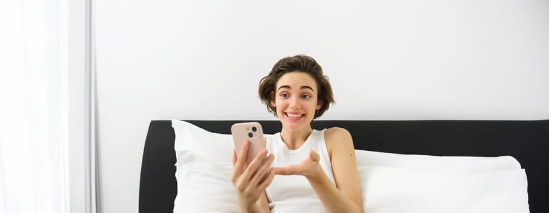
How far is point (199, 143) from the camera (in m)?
1.48
